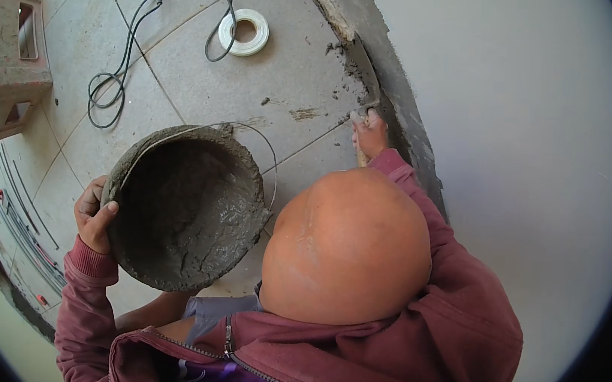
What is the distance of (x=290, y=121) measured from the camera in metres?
0.496

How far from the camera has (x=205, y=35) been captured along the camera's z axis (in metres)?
0.372

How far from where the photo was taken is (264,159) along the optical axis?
52.2 centimetres

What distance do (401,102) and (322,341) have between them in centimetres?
42.2

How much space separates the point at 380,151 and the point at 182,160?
1.214 feet

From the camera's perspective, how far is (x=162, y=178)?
37.2cm

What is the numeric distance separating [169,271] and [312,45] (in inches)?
21.58

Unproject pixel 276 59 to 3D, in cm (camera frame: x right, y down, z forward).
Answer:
(-6.1, -28.0, 43.1)

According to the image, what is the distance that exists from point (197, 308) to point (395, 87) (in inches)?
22.11

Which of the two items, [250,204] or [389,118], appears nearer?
[250,204]

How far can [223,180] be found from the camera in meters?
0.416

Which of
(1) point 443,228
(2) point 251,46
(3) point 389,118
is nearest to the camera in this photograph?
(1) point 443,228

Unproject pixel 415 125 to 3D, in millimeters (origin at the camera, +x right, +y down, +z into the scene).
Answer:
(222, -123, 410)

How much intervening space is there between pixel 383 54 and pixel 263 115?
0.923ft

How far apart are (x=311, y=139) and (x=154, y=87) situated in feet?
1.276

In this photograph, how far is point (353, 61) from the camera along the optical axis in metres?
0.466

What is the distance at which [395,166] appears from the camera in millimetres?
392

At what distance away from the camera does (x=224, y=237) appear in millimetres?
419

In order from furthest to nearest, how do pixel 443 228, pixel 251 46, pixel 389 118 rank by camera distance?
pixel 389 118 > pixel 251 46 > pixel 443 228

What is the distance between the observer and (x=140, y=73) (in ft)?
1.209

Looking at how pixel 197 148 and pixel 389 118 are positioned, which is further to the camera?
pixel 389 118

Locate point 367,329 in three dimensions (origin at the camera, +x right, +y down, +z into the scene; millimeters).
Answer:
(51, 116, 160)

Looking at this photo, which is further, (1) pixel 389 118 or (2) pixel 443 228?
(1) pixel 389 118
